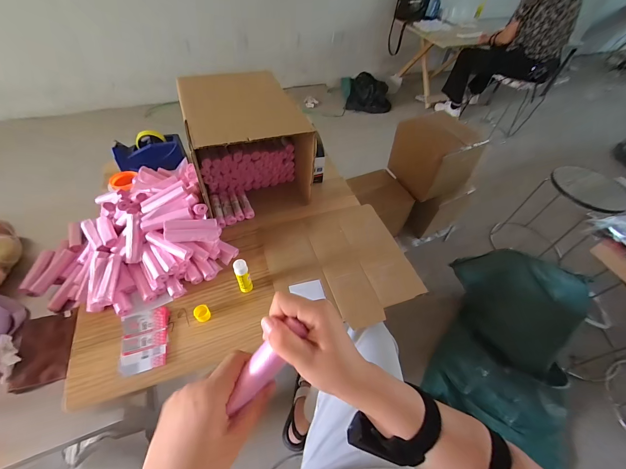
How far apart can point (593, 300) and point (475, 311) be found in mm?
576

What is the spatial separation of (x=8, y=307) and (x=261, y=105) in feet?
2.566

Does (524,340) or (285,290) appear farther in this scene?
(524,340)

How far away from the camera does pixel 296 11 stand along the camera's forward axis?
210.3 centimetres

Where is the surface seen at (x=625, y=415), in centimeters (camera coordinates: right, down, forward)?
(107.0, 61.9, 93.0)

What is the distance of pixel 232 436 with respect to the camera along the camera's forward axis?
235 millimetres

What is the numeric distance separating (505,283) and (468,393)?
39.5 cm

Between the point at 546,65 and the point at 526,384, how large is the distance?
80.56 inches

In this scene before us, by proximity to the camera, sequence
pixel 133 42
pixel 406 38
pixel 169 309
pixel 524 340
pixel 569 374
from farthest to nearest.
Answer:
pixel 406 38, pixel 133 42, pixel 569 374, pixel 524 340, pixel 169 309

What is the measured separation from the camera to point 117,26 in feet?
6.347

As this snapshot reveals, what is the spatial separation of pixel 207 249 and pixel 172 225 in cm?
9.8

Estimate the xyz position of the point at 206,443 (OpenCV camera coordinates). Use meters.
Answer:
(-0.087, 0.170, 0.222)

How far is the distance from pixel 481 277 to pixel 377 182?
64.0 centimetres

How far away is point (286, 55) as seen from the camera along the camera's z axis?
7.484 feet

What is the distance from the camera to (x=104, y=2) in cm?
184.5

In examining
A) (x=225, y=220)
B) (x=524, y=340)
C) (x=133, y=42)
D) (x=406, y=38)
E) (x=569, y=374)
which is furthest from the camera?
(x=406, y=38)

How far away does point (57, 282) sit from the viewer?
2.328ft

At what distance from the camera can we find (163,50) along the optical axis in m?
2.096

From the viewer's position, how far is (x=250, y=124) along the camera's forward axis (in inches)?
25.71

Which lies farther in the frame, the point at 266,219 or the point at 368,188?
the point at 368,188

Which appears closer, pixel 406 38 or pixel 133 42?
pixel 133 42

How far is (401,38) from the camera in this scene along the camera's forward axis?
2332 millimetres

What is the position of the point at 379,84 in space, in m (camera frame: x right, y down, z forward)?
(0.536, -1.211, 2.196)
